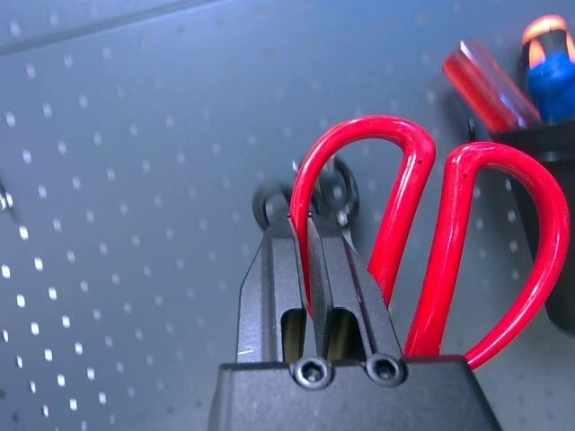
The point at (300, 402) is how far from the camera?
Roughly 6.2cm.

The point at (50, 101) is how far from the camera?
Roughly 22.7cm.

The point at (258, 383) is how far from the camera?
Roughly 6.5cm.

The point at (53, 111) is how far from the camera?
Roughly 22.9cm.

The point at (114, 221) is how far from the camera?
Roughly 24.1cm.

